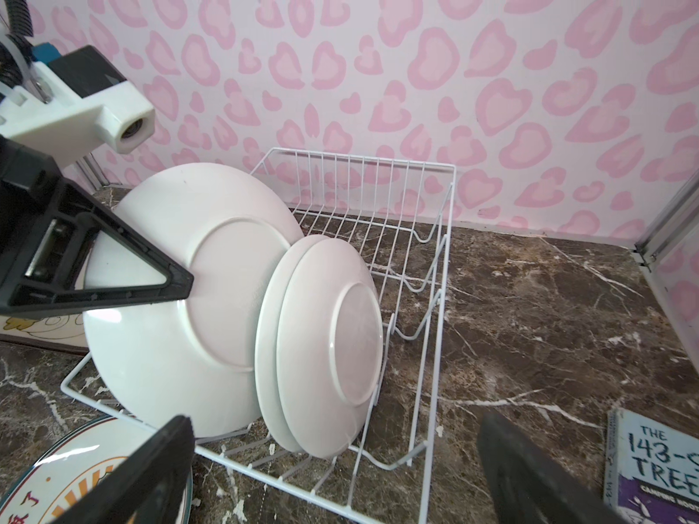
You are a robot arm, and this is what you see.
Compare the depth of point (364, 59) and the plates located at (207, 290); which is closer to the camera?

plates located at (207, 290)

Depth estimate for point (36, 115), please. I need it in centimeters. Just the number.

14.7

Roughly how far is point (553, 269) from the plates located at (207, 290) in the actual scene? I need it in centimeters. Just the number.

51.3

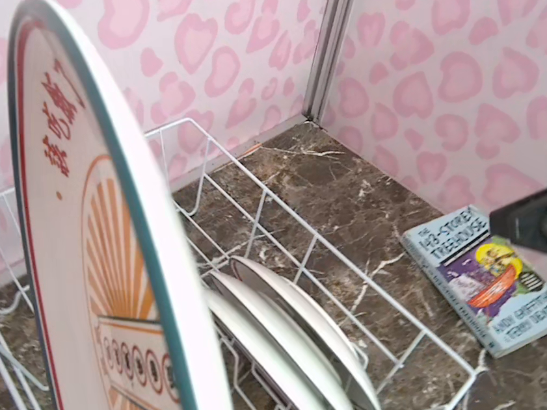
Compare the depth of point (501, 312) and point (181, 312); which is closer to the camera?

point (181, 312)

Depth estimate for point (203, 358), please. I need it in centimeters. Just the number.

5.7

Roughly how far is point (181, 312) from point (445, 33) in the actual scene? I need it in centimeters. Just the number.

75.7

